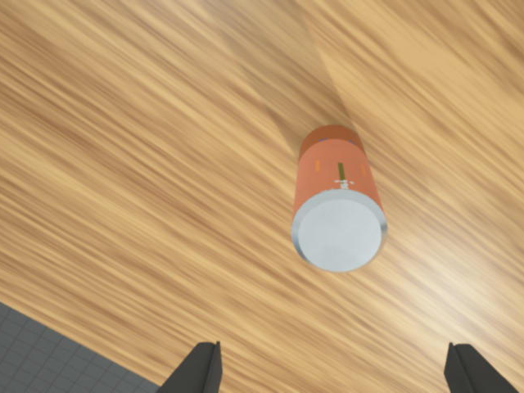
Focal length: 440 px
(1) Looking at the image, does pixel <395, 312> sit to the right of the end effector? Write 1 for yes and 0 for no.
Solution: 1
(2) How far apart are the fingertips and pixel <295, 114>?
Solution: 24 centimeters
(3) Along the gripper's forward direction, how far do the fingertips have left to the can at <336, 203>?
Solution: 10 centimeters
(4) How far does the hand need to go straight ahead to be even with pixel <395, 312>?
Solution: 24 centimeters
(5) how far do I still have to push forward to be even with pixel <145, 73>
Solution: 24 centimeters
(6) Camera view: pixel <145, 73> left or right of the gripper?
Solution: left
